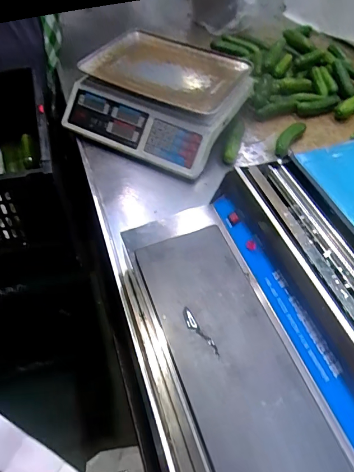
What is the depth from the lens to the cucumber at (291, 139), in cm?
87.9
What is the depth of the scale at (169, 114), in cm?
87.4
